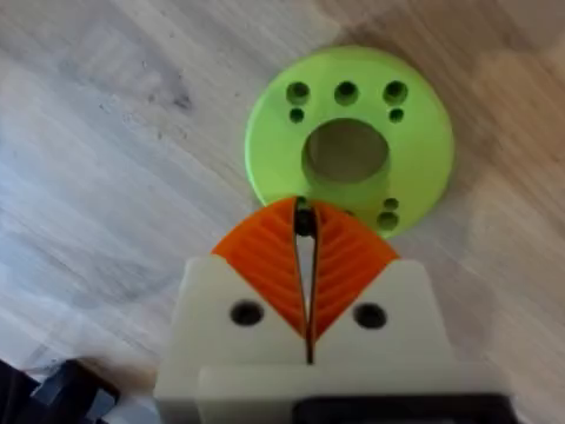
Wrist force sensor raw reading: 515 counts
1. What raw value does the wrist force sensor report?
The wrist force sensor reports 515 counts.
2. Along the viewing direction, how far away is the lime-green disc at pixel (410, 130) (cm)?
19 centimetres
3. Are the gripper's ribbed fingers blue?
No, they are orange.
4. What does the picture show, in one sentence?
The picture shows a gripper with orange fingers at the edge of a bright green ring-shaped part on a light wood-grain surface.
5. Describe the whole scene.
A gripper with orange ribbed fingers on white mounts reaches in from the bottom of the view, its fingertips at the edge of a lime-green disc with a large central hole and several smaller holes. The disc lies on a pale wooden surface. A dark object is partly visible in the lower left corner.
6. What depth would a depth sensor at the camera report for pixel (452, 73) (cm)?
18 centimetres
